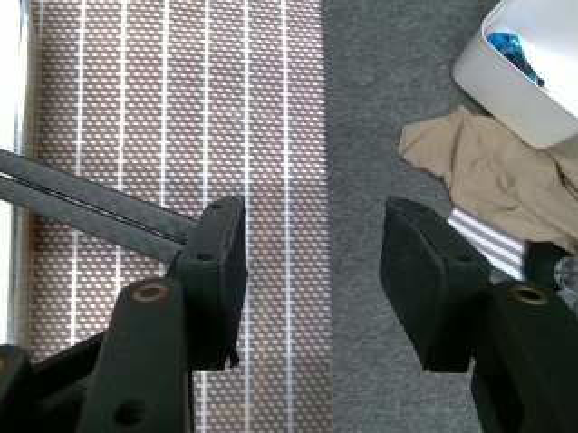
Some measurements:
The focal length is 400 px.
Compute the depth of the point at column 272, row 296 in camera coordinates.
approximately 0.123 m
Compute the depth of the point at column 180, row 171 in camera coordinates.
approximately 0.122 m
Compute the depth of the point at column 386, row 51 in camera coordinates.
approximately 0.759 m
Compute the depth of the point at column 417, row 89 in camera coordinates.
approximately 0.761 m
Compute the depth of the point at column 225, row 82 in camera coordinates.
approximately 0.126 m
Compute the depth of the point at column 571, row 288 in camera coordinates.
approximately 0.718 m
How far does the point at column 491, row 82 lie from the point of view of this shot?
approximately 0.716 m
